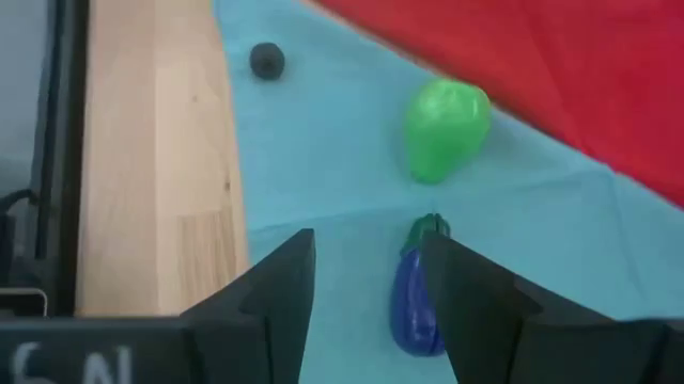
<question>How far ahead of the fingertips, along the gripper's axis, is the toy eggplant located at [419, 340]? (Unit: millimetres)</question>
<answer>37</answer>
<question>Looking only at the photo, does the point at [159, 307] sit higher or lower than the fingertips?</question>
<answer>lower</answer>
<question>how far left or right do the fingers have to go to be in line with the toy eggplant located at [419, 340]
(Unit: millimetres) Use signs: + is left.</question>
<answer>-28</answer>
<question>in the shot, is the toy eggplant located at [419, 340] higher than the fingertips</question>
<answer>no</answer>
